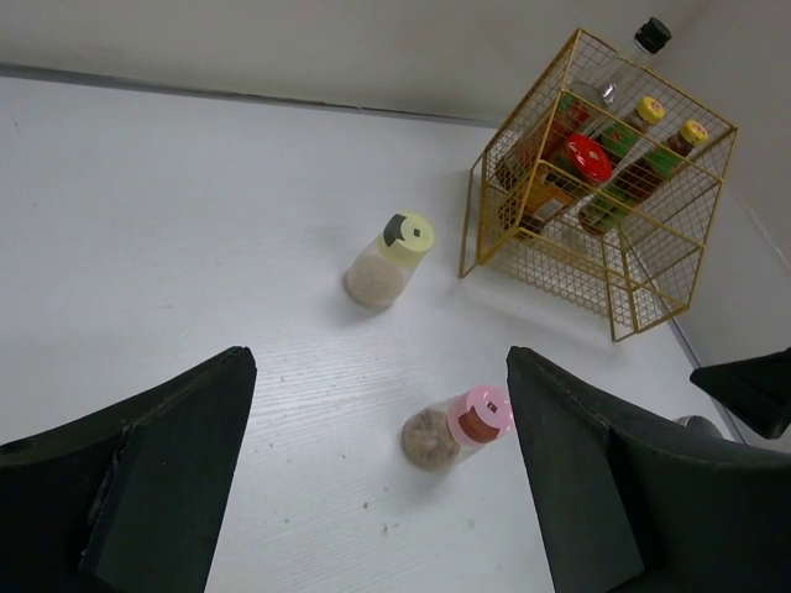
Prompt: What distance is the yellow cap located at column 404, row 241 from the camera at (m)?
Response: about 0.448 metres

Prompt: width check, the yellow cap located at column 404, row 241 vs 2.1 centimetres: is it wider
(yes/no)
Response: yes

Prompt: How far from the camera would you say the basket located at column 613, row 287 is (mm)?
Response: about 724 millimetres

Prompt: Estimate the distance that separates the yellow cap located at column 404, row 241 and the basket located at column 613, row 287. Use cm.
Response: about 42.2 centimetres

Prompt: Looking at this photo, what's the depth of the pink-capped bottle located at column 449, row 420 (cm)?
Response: about 41.1 centimetres

